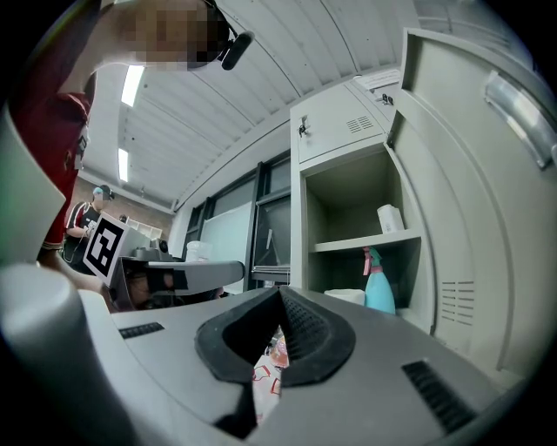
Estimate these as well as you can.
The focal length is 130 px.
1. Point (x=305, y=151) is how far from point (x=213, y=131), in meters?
2.006m
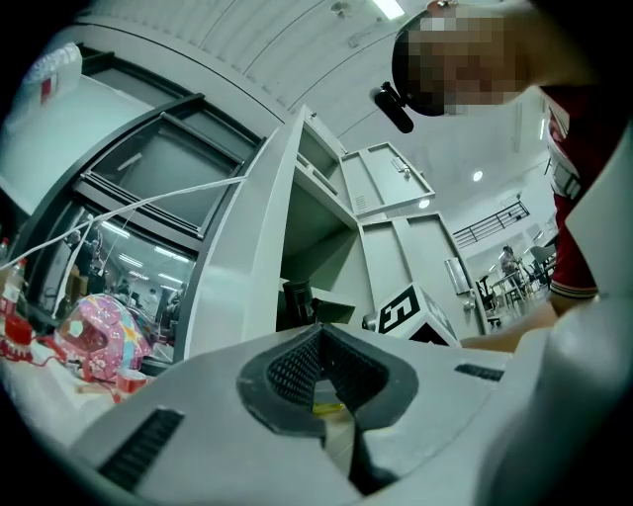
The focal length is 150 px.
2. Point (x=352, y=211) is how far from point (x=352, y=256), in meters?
0.163m
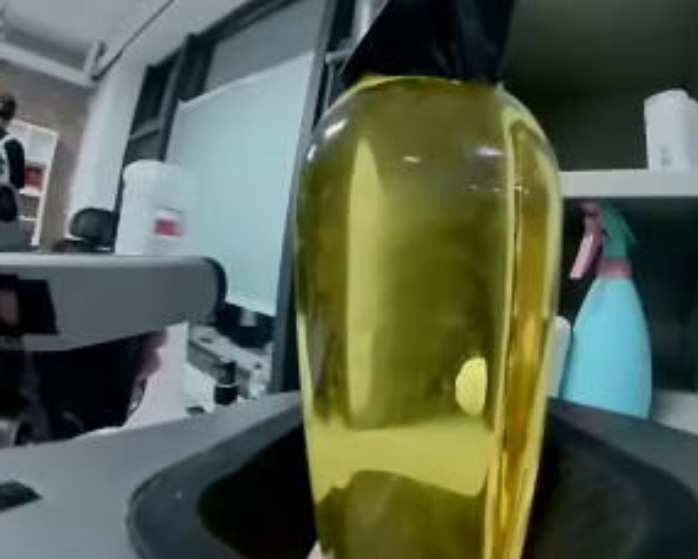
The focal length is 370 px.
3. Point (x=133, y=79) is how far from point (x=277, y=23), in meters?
2.047m
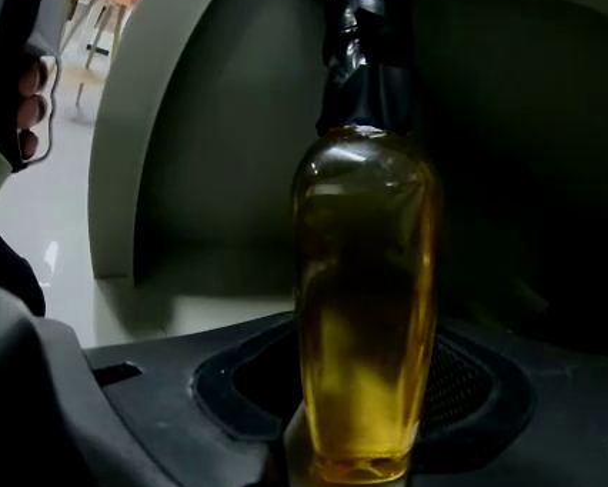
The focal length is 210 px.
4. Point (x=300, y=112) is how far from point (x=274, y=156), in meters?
0.035m
